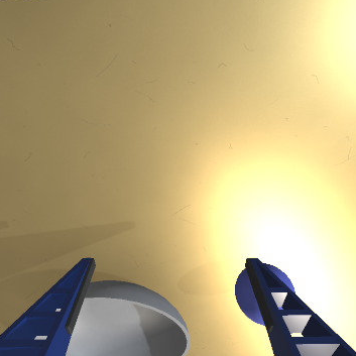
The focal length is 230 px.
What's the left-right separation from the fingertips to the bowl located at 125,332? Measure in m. left: 0.047
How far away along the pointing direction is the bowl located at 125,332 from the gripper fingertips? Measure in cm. 4.7
